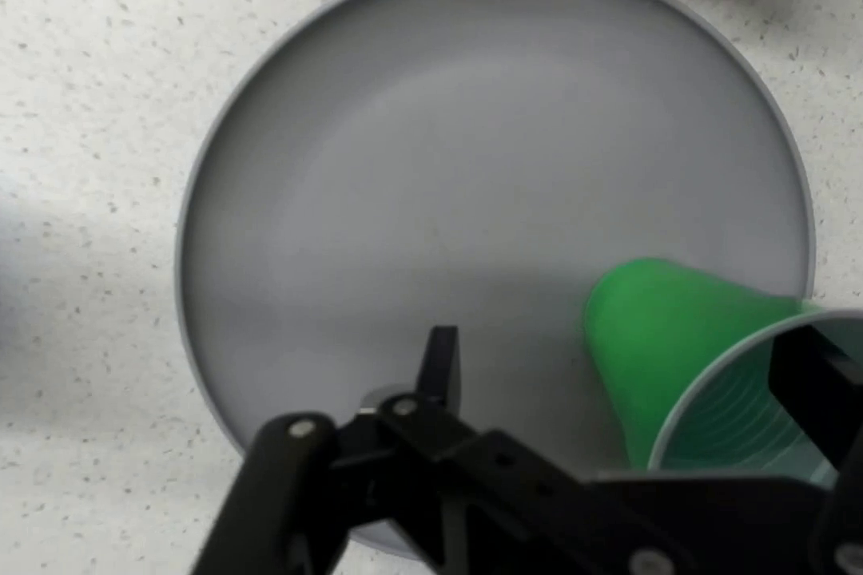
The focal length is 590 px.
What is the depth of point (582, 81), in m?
0.238
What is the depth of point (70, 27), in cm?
21.3
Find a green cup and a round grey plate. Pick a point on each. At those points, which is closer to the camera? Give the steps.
Green cup: at (683, 328), depth ≈ 18.0 cm
Round grey plate: at (471, 148), depth ≈ 24.2 cm
Compare the depths: 18.0 < 24.2
Answer: green cup
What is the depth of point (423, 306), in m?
0.258
